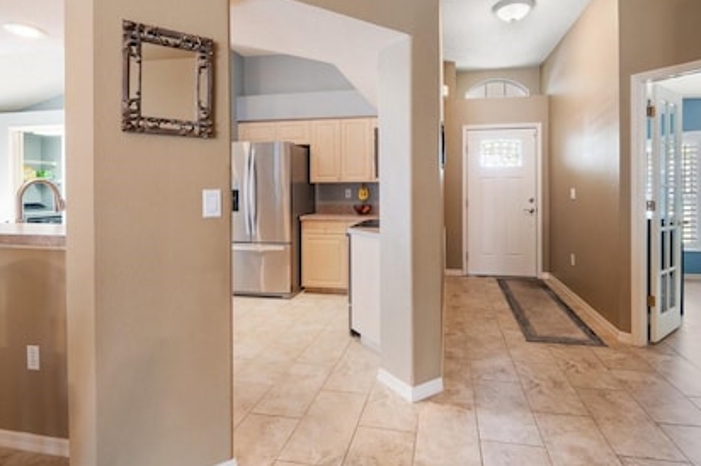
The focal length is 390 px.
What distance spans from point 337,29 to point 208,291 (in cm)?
151

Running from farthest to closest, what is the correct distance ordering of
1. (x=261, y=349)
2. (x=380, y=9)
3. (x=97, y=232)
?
(x=261, y=349) > (x=380, y=9) > (x=97, y=232)

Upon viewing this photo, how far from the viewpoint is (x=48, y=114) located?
6.04m

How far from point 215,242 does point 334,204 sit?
3648mm

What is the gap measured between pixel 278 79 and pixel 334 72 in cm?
82

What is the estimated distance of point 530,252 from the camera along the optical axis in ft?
17.1

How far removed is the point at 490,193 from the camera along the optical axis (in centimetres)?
526

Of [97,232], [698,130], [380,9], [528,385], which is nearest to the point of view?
[97,232]

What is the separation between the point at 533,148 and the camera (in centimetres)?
502

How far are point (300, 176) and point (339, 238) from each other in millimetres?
925

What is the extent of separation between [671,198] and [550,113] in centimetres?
223

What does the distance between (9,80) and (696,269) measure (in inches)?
375

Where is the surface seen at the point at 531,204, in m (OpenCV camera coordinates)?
(2.46, -0.41, 5.11)

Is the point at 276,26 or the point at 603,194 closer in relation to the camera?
the point at 276,26

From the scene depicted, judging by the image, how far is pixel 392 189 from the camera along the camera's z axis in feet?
7.70

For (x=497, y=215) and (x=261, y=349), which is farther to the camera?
(x=497, y=215)

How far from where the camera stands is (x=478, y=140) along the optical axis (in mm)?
5216

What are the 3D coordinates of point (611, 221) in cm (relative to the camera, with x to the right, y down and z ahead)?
(220, -11, 315)

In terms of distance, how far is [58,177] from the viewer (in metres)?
7.61

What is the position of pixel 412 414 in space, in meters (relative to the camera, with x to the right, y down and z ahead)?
(0.35, 0.97, 2.25)

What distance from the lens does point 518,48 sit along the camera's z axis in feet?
15.1

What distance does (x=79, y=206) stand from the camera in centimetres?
147
